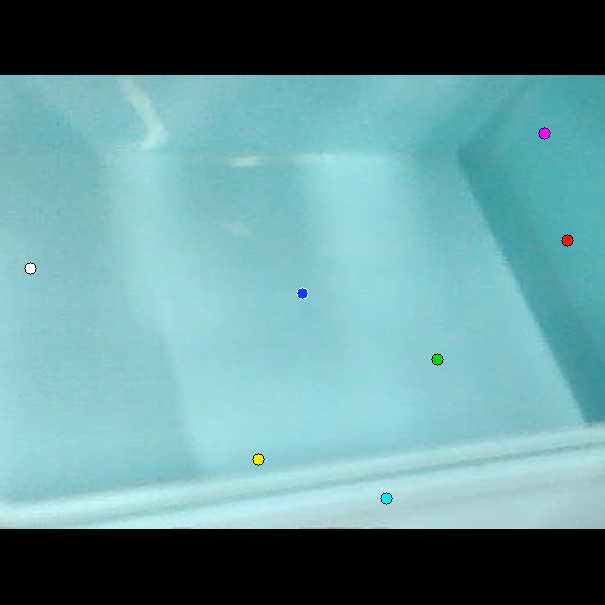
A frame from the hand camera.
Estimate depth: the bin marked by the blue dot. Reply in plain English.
About 42.7 cm.
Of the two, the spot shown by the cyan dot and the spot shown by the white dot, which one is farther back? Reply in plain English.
The spot shown by the white dot, it's more distant.
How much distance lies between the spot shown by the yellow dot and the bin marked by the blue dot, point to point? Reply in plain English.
About 9.6 cm.
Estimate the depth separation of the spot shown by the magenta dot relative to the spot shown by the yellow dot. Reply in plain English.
It's 10.8 cm farther away.
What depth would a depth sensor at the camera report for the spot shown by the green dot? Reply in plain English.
42.5 cm from the camera.
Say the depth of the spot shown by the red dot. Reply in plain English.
I'd say 45.3 cm.
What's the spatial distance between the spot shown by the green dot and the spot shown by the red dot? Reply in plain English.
9.5 cm
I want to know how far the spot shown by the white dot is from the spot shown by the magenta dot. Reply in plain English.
I'd say 27.4 cm.
